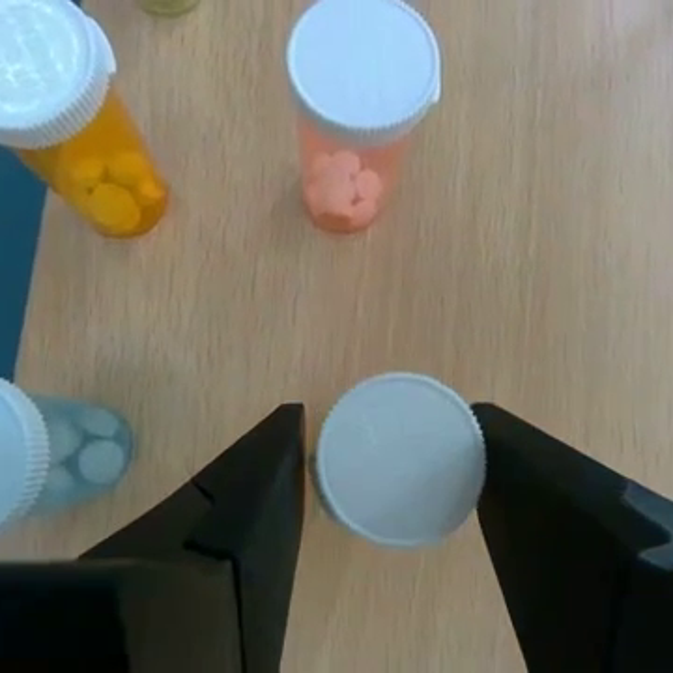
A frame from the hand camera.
1. In a left-right flipped copy of this picture, which side would the yellowish bottle at (25,58) be on relative to the pink-red bottle at (361,55), left or right?
A. left B. right
B
2. To close up the packing gap between the gripper and the yellowish bottle at (25,58), which direction should the yellowish bottle at (25,58) be pushed, as seen from the camera, left or right?
A. left B. right
B
